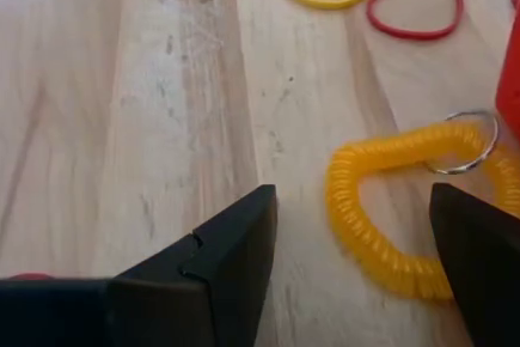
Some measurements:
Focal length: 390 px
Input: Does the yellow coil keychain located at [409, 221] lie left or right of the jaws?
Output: right
